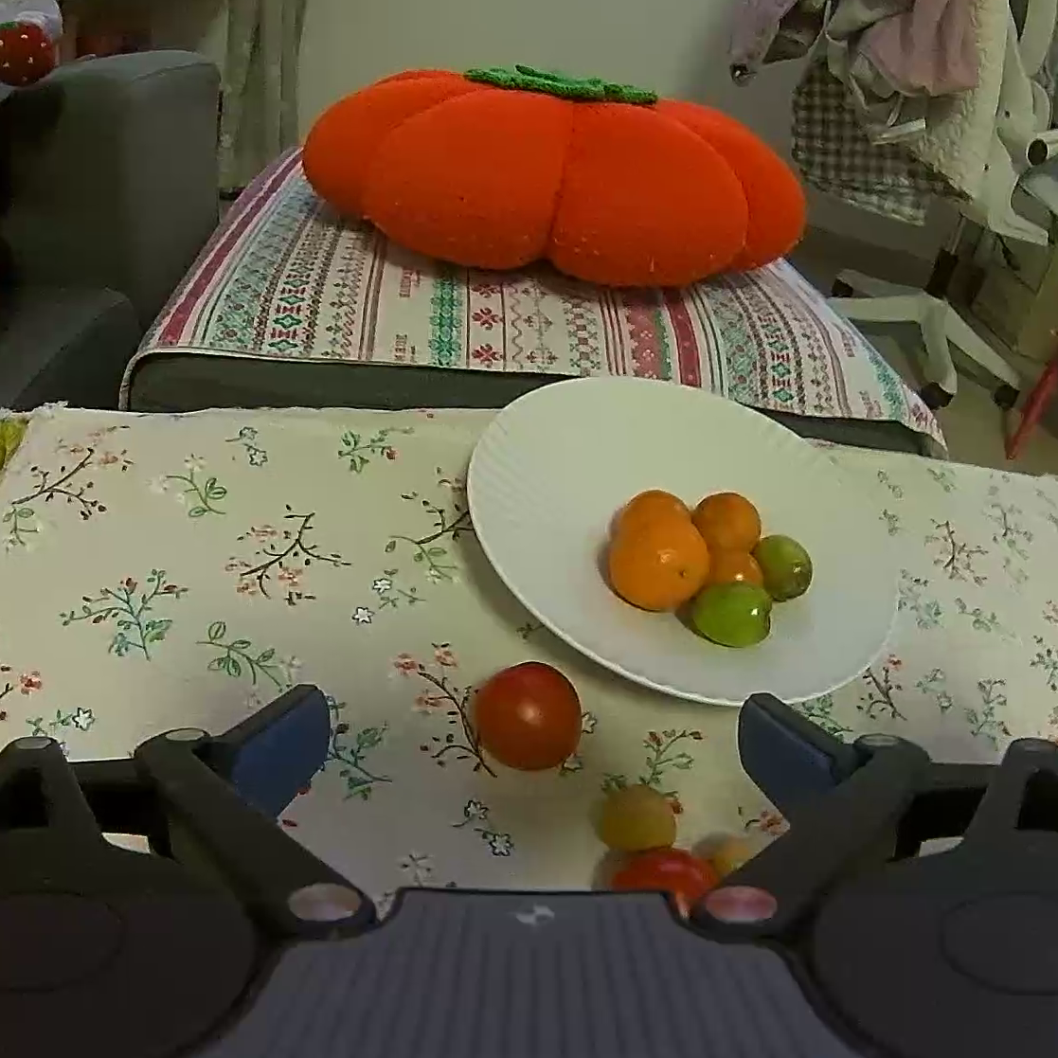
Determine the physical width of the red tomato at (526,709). About 39 mm
